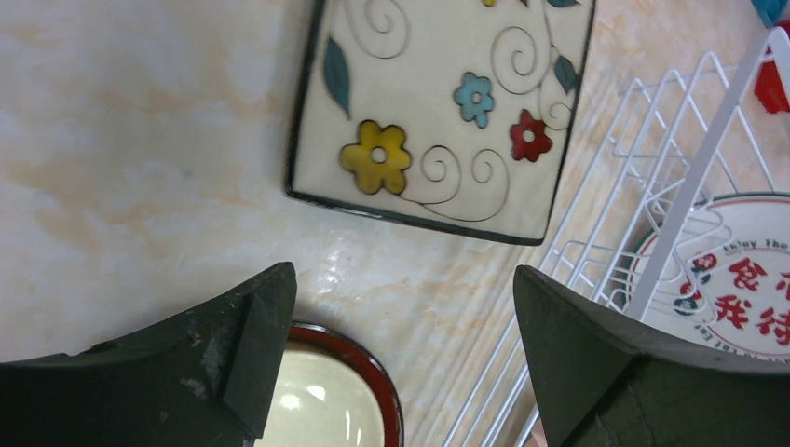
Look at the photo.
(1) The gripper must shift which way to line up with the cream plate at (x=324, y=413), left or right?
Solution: left
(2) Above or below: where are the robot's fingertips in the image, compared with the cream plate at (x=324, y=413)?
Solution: above
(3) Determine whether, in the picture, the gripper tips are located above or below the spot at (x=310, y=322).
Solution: above
